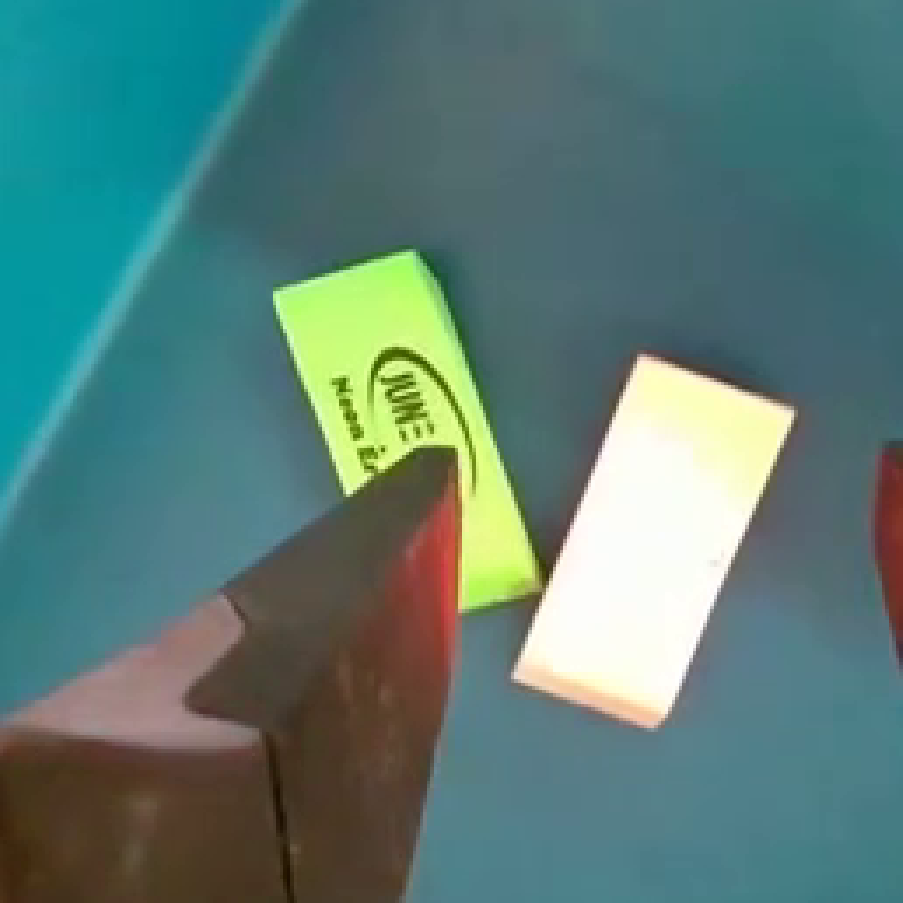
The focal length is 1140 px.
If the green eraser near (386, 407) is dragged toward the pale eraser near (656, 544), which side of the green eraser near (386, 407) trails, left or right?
Left
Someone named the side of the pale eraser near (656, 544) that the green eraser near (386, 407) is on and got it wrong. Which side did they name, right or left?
Right
